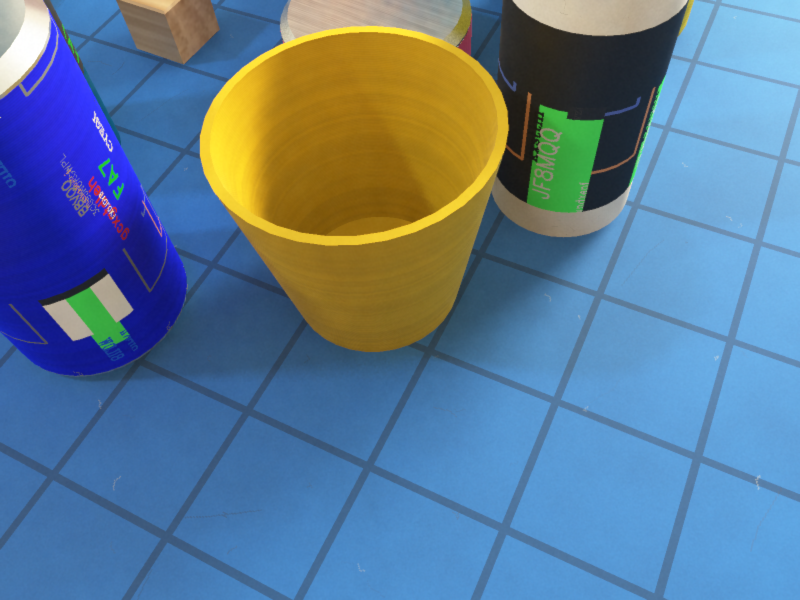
Input: pixel [155, 90] vs the cup at [357, 172], which is further away
Output: Pixel [155, 90]
Input: Tell me the distance between the camera and pixel [417, 162].
Output: Approximately 26.3 cm
Input: is pixel [208, 222] closer than 68 cm to the camera
Output: Yes
